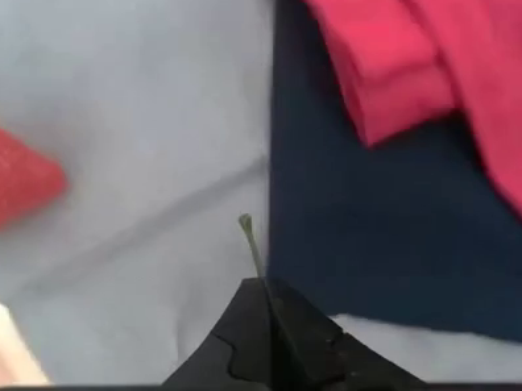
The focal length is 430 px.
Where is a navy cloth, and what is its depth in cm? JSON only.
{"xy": [402, 245], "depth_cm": 12.1}
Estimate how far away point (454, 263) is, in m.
0.120
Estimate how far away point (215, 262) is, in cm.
13.1
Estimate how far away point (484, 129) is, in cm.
10.8
